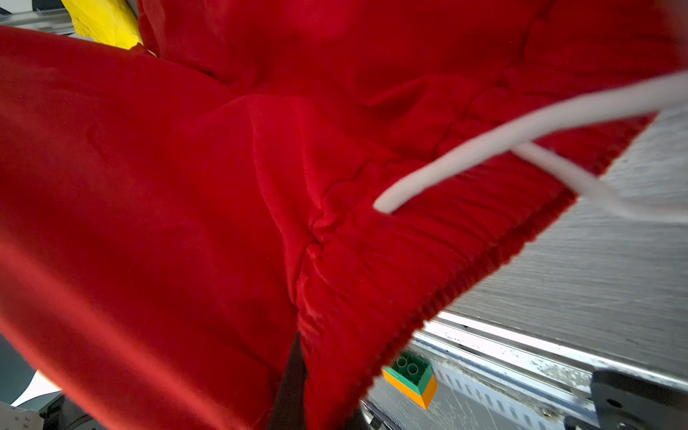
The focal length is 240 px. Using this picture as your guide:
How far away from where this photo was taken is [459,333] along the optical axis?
24.1 centimetres

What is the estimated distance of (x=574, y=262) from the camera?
0.134m

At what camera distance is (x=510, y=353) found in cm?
20.4

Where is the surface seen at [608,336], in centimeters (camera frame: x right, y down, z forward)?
(16.4, 6.6, 14.2)

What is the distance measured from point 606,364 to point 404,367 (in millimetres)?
214

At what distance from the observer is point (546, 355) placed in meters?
0.180

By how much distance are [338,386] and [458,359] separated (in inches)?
10.18

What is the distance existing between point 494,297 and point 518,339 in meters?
0.040

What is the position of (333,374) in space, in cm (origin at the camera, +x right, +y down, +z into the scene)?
(0.1, 4.5, 7.4)

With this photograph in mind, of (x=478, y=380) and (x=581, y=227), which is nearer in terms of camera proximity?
(x=581, y=227)

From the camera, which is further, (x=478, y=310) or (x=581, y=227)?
(x=478, y=310)

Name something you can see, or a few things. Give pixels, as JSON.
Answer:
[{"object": "white drawstring", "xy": [483, 144]}]

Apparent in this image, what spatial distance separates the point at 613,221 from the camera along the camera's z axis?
113 mm

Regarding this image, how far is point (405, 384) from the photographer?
0.320 m

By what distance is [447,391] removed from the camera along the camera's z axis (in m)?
0.323

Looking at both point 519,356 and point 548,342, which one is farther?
point 519,356

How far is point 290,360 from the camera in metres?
0.078

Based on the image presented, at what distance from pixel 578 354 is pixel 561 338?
0.039 feet
